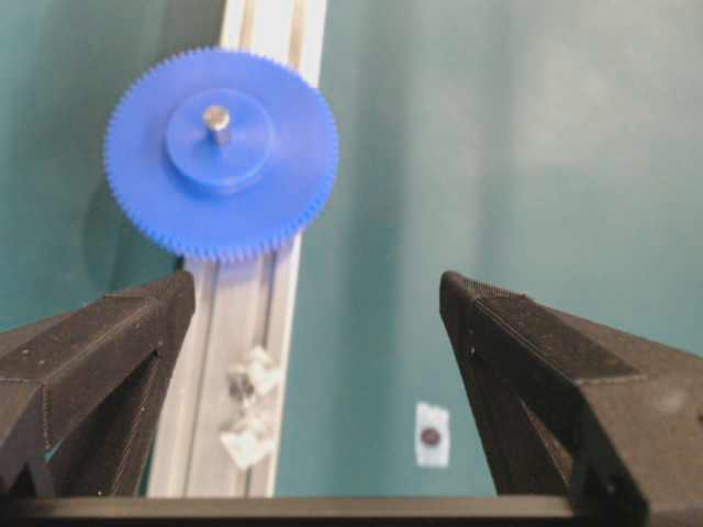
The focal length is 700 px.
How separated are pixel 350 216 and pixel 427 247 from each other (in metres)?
0.048

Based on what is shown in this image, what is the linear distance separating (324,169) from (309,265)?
0.064 meters

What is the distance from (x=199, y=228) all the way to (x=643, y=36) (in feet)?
1.105

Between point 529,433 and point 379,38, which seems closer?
point 529,433

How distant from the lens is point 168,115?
0.354 meters

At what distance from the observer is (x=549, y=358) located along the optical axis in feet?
0.353

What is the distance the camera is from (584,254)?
0.409 metres

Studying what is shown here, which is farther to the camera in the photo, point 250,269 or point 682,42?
point 682,42

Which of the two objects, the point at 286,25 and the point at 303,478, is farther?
the point at 286,25

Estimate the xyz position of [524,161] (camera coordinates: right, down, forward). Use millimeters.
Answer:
(114, -60, 429)

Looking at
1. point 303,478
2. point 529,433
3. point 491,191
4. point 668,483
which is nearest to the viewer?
point 668,483

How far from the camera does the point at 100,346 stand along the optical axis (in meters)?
0.109

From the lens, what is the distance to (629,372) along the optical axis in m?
0.099

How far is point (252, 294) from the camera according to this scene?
14.29 inches

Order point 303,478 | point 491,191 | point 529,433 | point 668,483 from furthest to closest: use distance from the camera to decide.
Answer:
point 491,191, point 303,478, point 529,433, point 668,483

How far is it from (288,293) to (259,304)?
0.016 m

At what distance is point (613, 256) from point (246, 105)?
22.8 centimetres

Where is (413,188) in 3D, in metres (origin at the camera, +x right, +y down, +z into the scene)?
(0.045, -0.042, 0.416)

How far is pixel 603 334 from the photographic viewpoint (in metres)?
0.116

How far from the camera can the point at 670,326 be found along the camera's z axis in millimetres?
395

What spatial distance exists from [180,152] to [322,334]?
0.123m

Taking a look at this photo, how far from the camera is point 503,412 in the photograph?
13.6cm

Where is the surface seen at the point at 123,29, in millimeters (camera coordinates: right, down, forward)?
(-137, -147, 445)
